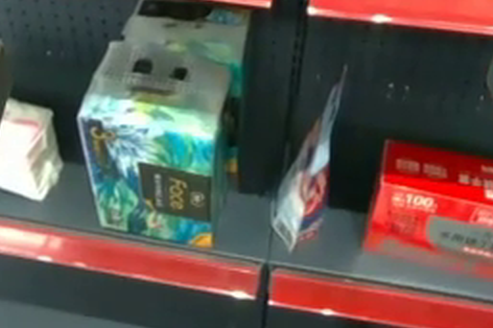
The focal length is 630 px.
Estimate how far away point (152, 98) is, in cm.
60.3
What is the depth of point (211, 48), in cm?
65.7
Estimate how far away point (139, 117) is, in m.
0.589
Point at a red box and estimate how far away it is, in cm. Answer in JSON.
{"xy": [457, 206], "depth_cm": 63.3}
